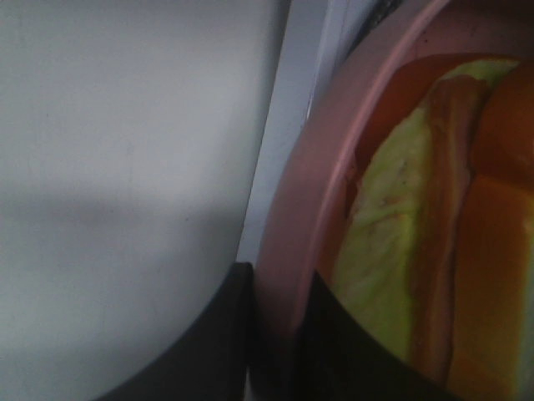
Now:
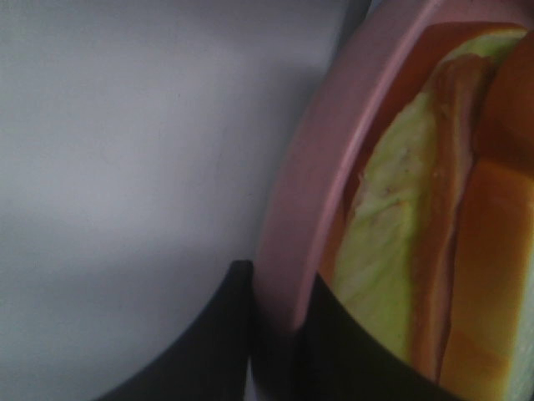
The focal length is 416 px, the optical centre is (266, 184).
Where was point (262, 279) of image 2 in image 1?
on the gripper
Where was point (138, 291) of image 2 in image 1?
[51, 383]
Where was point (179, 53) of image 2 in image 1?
[39, 81]
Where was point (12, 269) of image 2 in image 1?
out of view
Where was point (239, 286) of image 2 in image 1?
on the gripper
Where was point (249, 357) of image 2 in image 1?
on the gripper
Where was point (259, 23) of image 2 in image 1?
[152, 16]
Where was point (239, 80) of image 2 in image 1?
[137, 97]
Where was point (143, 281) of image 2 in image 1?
[55, 371]
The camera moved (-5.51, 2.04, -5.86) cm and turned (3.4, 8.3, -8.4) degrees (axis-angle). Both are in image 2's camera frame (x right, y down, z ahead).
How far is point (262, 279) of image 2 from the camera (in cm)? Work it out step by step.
In image 1: it moves with the camera, so can't triangulate
Estimated depth ≈ 9.2 cm
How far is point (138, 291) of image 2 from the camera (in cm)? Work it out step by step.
In image 1: (51, 383)
Lens distortion: small
With the camera's turn undone = (51, 383) rotated by (-3.4, -8.3, 8.4) degrees = (-74, 393)
Disparity in x = -74 - 138 = -212 px
Pixels from centre = -74 - 266 = -340 px
Depth = (focal length * move right - pixels from centre * move ahead) / disparity = (416 * (-5.51) - (-340) * (-5.86)) / (-212) = (-2292.16 - 1992.4) / (-212) = -4284.56 / (-212) = 20.2 cm
